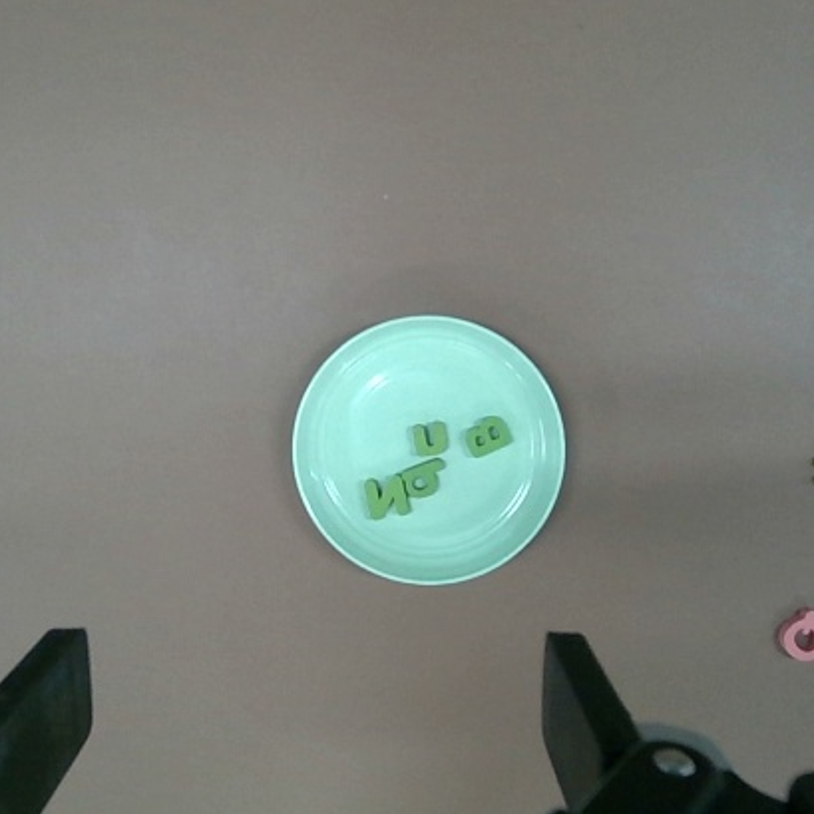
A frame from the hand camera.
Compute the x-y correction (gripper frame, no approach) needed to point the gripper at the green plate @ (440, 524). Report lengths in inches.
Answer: The alignment correction needed for the green plate @ (440, 524) in the tool frame is 2.7 inches right and 3.2 inches down.
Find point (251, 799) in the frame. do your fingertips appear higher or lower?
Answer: In the frame, the fingertips appear higher than point (251, 799).
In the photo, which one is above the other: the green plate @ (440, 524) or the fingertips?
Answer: The green plate @ (440, 524) appears above the fingertips in the photo.
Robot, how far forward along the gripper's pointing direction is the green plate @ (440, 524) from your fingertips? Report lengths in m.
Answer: 0.423 metres forward.
